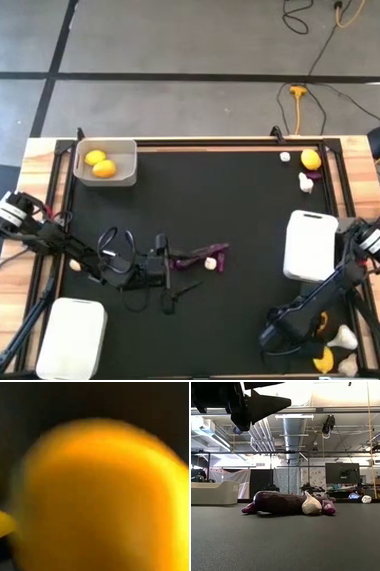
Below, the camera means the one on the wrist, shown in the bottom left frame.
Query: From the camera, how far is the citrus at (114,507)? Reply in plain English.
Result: Close to 6.0 centimeters.
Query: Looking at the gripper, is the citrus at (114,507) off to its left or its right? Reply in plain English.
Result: That's left.
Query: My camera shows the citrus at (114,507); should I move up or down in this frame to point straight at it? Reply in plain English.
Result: Looks like up.
